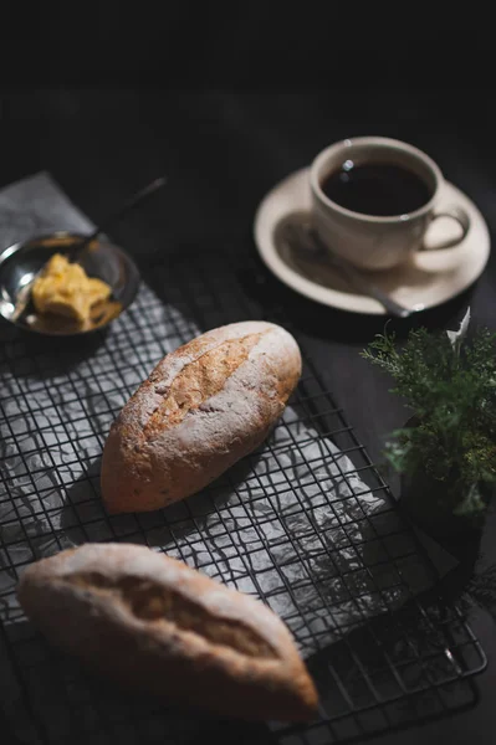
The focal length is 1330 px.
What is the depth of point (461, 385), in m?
0.71
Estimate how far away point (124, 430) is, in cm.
75.3
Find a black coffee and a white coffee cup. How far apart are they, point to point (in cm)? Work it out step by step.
Black coffee: at (376, 189), depth ≈ 89.1 cm
White coffee cup: at (374, 229), depth ≈ 86.1 cm
Gap in the image plane ≈ 3.0 cm
Depth gap = 89.1 - 86.1 = 3.0 cm
Distance = √(gap in the image plane² + depth gap²) = √(3.0² + 3.0²) = 4.2 cm
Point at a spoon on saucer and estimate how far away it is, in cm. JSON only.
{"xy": [346, 270], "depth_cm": 89.8}
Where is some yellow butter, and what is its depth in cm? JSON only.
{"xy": [67, 289], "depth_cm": 84.3}
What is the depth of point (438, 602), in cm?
73.3
